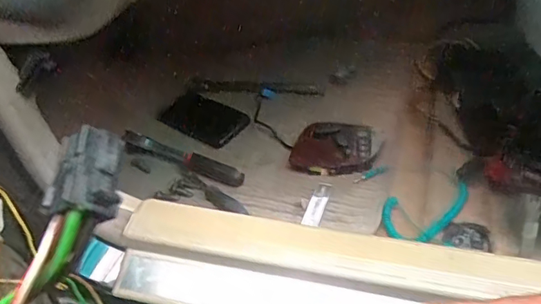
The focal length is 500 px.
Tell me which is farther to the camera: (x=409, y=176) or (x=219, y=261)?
(x=409, y=176)

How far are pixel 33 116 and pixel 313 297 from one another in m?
0.33

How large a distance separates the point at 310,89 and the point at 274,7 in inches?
5.99

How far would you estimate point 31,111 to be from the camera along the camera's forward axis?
475 millimetres

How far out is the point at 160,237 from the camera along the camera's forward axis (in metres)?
0.55

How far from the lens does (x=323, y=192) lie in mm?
702

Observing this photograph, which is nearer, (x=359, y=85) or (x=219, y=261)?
(x=219, y=261)

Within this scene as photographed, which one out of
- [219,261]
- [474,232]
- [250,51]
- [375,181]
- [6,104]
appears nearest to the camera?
[6,104]

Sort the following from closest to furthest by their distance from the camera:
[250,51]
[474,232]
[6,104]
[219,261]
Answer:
[6,104], [219,261], [474,232], [250,51]

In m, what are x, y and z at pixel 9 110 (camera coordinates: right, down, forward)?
(-0.237, -0.038, 0.457)

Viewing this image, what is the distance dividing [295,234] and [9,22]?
1.084 feet

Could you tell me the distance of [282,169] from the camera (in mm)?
745

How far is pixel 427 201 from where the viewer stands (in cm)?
70.2

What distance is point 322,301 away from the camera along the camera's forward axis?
0.51m

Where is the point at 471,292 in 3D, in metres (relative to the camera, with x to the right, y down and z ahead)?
(0.188, 0.132, 0.471)

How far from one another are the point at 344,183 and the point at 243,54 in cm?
28.2

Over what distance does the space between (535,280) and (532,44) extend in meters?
0.21

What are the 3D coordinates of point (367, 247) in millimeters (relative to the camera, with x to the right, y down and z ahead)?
(100, 98, 517)

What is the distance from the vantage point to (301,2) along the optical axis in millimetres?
740

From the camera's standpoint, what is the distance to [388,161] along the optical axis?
719mm

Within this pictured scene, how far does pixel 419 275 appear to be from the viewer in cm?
48.8

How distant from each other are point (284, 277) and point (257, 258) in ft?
0.11

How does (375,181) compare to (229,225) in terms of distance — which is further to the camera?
(375,181)
